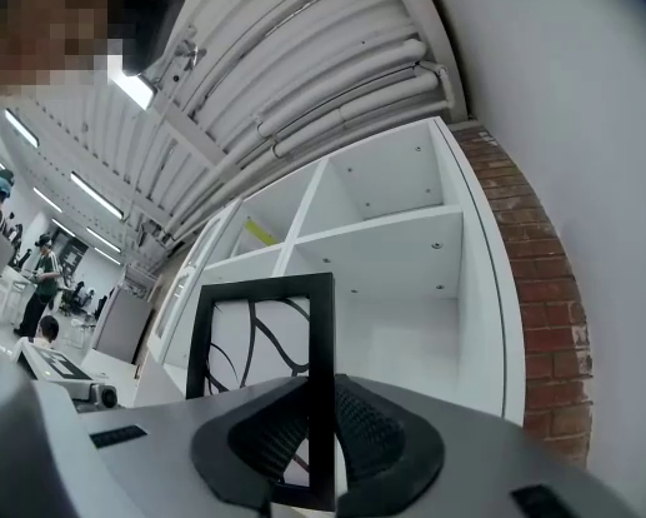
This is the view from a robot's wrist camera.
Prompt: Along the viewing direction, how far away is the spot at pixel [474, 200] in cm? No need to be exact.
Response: About 19 centimeters from the camera.

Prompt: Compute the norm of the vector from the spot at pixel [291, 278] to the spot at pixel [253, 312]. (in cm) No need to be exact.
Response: Around 4 centimeters, point to point.

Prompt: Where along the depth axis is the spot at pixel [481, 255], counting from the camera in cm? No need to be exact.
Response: That's 15 centimeters.

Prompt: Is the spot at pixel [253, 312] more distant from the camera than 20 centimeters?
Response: No

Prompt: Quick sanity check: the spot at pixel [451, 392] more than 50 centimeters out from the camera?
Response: No

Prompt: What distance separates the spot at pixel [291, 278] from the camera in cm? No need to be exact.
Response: Close to 13 centimeters.

